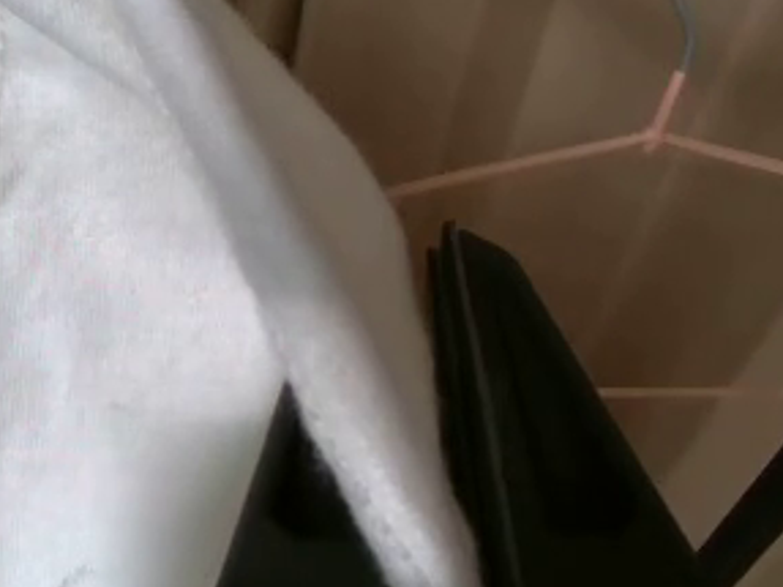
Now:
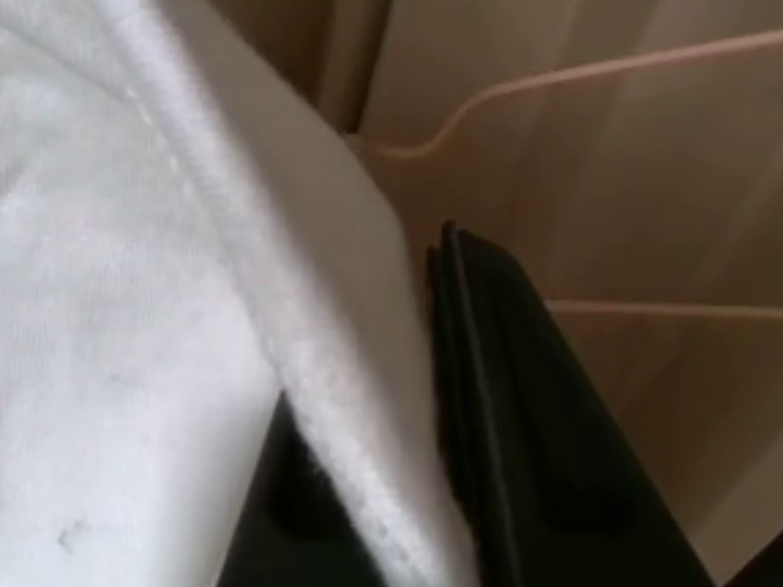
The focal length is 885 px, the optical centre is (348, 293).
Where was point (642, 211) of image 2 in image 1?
hidden
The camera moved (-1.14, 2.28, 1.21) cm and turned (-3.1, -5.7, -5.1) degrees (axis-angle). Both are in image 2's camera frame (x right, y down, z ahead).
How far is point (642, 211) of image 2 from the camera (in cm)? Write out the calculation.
Match in image 1: hidden, so can't triangulate
Depth ~ 62.0 cm
